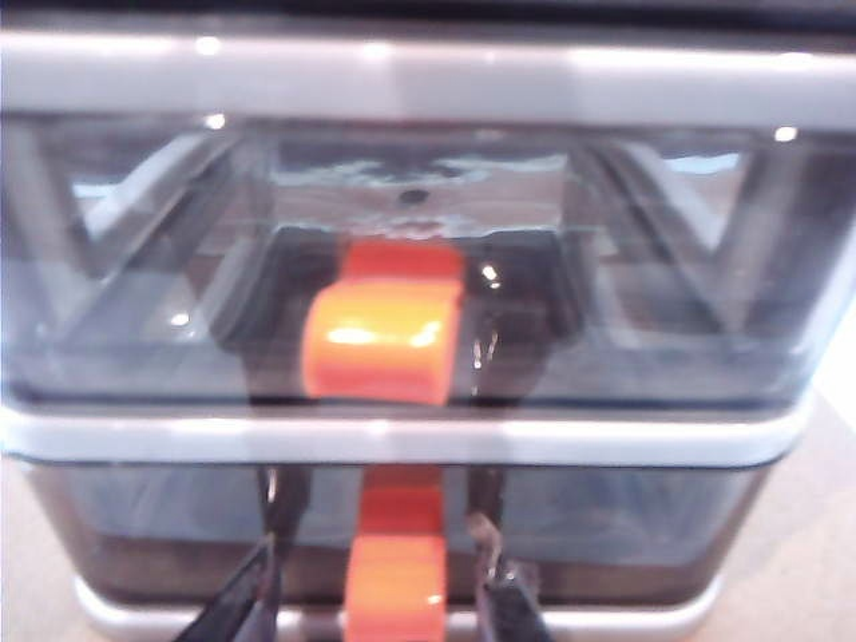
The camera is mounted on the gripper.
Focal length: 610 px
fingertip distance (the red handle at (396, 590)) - 0.004 meters.
